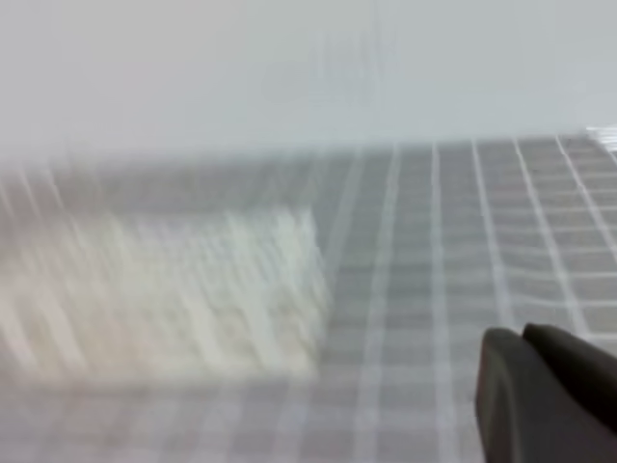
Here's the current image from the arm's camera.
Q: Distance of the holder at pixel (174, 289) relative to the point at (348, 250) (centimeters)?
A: 19.7 centimeters.
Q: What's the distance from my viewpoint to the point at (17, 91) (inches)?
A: 33.9 inches.
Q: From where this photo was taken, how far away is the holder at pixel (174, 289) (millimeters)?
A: 392 millimeters.
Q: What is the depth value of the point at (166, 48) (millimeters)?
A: 782 millimeters.
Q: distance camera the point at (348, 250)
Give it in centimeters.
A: 53.9 centimeters.
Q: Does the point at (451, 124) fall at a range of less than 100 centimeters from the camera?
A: Yes.
